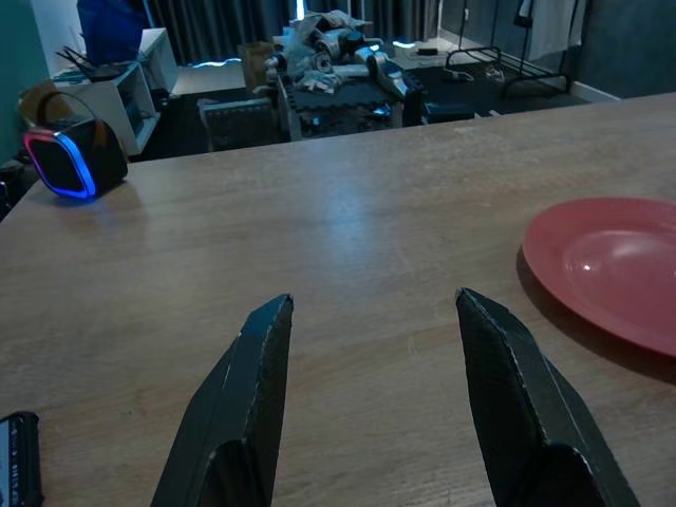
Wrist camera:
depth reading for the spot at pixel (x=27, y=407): 281 mm
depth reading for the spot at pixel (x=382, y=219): 437 mm
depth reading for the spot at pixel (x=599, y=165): 512 mm
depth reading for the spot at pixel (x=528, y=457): 68 mm
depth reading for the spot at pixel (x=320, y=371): 289 mm
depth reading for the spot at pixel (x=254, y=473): 70 mm
